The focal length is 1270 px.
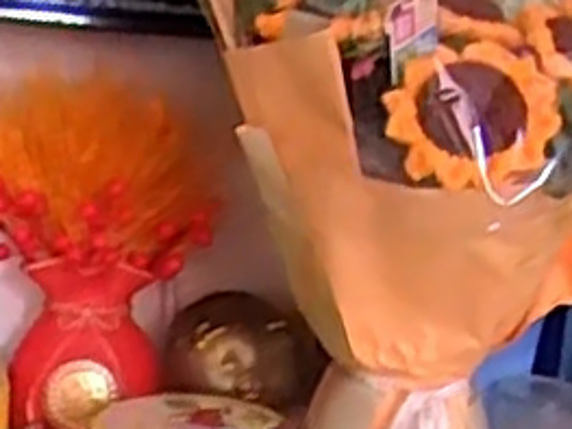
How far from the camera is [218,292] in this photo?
1013 millimetres

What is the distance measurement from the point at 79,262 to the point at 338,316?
25.8 centimetres

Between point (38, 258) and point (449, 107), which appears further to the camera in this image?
point (38, 258)

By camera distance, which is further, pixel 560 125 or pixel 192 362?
pixel 192 362

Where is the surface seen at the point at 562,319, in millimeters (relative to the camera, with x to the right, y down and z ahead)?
(221, 83, 999)

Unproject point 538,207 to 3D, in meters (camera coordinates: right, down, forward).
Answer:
(0.138, -0.004, 0.688)

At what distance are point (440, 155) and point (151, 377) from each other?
0.399 meters

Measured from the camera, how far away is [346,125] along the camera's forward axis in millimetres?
693

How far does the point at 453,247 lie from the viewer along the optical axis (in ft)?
2.285

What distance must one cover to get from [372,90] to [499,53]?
2.84 inches

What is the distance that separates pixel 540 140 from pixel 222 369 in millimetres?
367

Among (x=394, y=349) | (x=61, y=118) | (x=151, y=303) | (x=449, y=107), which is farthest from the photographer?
(x=151, y=303)

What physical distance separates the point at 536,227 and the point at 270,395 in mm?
326

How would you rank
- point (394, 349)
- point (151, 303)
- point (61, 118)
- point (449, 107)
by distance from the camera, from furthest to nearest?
point (151, 303), point (61, 118), point (394, 349), point (449, 107)

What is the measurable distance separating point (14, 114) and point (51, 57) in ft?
0.189

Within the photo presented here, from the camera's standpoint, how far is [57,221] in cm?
91.6

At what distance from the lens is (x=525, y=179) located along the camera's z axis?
26.38 inches

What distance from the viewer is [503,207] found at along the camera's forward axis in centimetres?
66.4

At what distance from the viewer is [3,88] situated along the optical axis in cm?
93.6

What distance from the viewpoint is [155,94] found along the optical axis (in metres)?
0.955

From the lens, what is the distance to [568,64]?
70.5cm

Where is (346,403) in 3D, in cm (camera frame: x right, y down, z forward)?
(3.8, 11.9, 79.0)

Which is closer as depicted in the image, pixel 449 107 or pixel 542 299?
pixel 449 107
